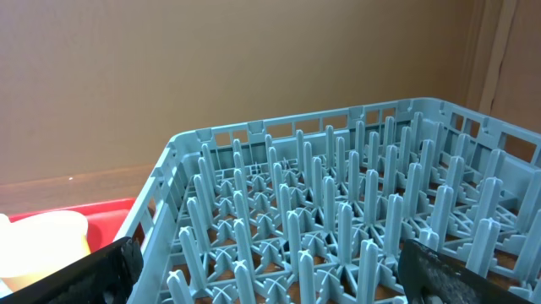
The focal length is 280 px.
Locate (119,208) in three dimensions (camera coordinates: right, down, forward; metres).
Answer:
(-0.270, 0.104, 0.497)

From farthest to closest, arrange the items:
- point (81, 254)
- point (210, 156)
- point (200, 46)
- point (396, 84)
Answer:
point (396, 84)
point (200, 46)
point (210, 156)
point (81, 254)

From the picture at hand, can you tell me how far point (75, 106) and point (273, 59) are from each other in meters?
0.412

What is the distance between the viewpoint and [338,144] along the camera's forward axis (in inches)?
17.49

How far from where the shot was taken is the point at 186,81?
1.824ft

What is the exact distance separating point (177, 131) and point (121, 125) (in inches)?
4.57

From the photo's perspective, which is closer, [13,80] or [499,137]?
[499,137]

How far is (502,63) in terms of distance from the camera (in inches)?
22.49

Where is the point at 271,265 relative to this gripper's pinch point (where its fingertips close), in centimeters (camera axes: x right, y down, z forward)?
(0.5, 10.0, 22.6)

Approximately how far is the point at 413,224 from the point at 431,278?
308 millimetres

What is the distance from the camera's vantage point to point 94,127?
57.0 centimetres

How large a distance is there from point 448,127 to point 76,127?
2.347 feet

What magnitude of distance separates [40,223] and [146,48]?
342 millimetres

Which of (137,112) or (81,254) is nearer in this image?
(81,254)

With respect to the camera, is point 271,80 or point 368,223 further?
point 271,80

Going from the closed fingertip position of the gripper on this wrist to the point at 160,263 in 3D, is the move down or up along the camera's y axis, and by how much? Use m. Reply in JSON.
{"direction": "down", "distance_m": 0.089}

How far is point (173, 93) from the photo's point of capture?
0.563m

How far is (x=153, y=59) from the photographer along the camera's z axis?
1.748 ft

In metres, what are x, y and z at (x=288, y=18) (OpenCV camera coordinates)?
(0.040, -0.260, 0.533)

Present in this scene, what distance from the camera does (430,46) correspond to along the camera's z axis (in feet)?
1.932

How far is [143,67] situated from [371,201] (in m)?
0.479

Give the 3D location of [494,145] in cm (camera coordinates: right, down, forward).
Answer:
(31.3, -0.7, 37.6)

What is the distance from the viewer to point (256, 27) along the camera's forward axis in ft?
1.749

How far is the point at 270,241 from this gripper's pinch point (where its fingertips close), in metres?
0.257

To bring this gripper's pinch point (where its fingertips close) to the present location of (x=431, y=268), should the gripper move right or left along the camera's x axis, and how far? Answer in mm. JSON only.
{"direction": "right", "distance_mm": 46}

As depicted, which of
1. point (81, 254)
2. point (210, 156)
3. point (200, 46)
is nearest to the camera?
point (81, 254)

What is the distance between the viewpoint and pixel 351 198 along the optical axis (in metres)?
0.393
